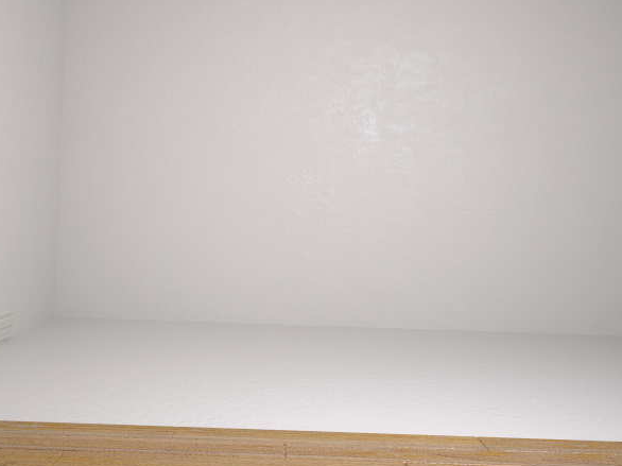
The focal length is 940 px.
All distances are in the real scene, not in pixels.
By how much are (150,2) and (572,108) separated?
3.45m

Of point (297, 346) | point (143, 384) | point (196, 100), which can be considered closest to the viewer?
point (143, 384)

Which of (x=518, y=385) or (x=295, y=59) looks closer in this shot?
(x=518, y=385)

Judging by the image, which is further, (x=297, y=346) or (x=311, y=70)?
(x=311, y=70)

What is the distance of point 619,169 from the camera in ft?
24.6

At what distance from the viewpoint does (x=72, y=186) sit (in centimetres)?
737

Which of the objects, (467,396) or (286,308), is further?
(286,308)

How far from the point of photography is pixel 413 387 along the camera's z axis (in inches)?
192

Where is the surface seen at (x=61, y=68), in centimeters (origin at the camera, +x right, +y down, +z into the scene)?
(-195, -129, 725)

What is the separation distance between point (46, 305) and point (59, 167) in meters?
1.10

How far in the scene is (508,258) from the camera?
750 cm

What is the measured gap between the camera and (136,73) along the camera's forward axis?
737cm

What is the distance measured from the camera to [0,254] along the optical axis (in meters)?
5.87

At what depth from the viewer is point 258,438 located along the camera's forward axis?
11.8ft

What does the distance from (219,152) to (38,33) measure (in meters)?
1.66

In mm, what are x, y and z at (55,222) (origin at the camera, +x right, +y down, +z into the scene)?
(-1996, -83, 7286)

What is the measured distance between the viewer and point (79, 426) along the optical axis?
3684 millimetres

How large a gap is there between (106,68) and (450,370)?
372 centimetres

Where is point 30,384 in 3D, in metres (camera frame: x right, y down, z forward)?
(-1.36, 0.74, 4.55)

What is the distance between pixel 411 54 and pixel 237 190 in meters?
1.75

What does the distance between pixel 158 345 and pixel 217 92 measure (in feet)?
7.52

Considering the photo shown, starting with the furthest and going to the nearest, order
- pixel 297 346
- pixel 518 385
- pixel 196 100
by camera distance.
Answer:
pixel 196 100 > pixel 297 346 > pixel 518 385

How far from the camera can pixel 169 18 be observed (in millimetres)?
7371
